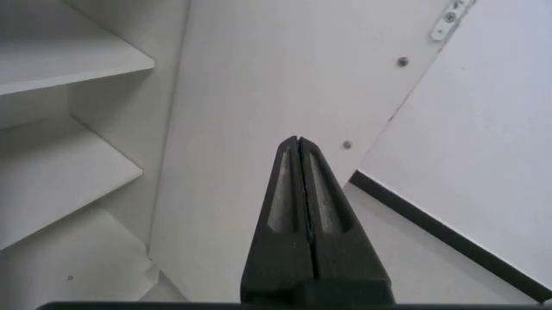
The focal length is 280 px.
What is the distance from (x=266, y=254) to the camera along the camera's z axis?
0.064 m

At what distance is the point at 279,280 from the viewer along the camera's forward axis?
59 mm

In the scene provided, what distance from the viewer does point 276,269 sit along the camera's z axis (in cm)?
6.1
